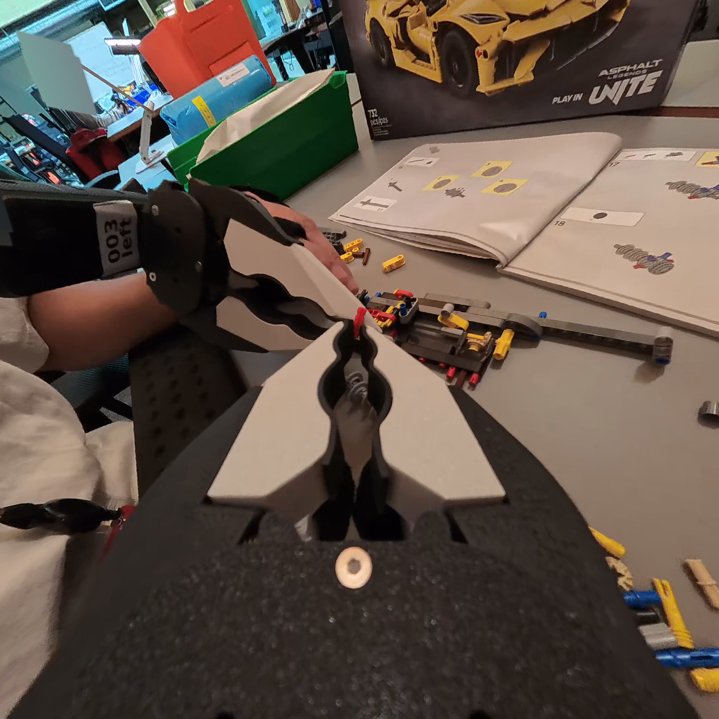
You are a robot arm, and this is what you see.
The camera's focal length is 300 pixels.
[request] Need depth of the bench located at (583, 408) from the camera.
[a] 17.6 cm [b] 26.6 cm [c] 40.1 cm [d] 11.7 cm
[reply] a
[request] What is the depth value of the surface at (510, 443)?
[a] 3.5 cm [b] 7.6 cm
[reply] b
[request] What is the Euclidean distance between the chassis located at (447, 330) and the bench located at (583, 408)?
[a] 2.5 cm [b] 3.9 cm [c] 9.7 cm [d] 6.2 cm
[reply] c
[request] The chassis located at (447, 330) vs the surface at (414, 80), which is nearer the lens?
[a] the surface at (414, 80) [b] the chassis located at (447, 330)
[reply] b
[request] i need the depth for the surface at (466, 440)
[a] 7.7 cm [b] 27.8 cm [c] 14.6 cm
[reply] a
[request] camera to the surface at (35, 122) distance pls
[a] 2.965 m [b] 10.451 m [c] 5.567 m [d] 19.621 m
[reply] a
